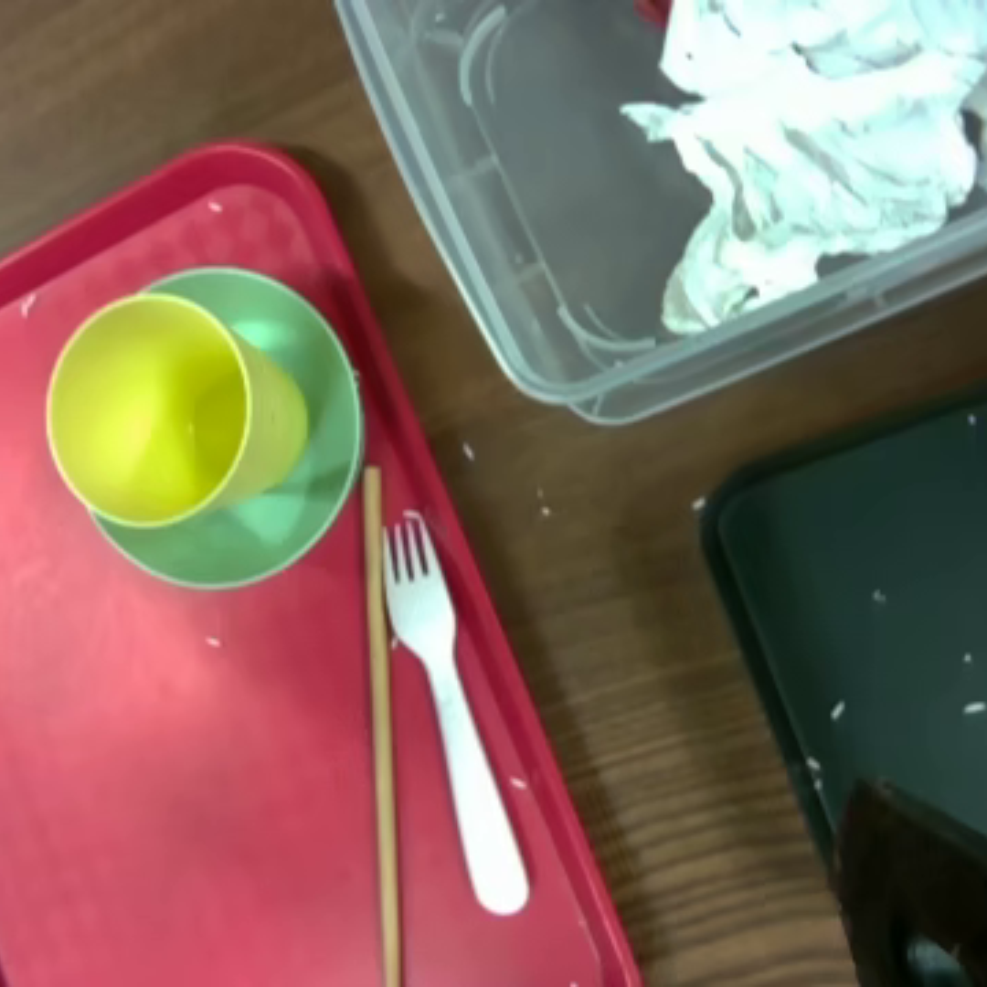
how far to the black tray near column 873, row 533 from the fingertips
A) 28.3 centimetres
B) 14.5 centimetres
A) 28.3 centimetres
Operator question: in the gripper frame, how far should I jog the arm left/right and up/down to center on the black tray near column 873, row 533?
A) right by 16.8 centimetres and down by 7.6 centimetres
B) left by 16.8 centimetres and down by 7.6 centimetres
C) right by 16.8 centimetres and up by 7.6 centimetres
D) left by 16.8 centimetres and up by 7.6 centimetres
A) right by 16.8 centimetres and down by 7.6 centimetres
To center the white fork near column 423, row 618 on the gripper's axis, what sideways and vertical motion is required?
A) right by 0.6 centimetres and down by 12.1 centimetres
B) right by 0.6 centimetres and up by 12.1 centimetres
A) right by 0.6 centimetres and down by 12.1 centimetres
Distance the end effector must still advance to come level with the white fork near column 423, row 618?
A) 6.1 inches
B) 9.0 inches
B) 9.0 inches
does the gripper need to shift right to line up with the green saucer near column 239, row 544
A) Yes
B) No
B) No
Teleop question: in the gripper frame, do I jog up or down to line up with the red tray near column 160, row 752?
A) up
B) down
B) down
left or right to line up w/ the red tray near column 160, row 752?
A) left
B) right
A) left
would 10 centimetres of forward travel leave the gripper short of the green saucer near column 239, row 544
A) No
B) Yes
B) Yes
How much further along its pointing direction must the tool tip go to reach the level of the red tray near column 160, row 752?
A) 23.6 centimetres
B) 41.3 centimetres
A) 23.6 centimetres
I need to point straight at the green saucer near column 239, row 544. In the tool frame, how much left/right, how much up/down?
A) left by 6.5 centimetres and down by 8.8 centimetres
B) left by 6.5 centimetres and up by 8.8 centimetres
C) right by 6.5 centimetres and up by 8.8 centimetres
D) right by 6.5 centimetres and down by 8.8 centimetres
A) left by 6.5 centimetres and down by 8.8 centimetres
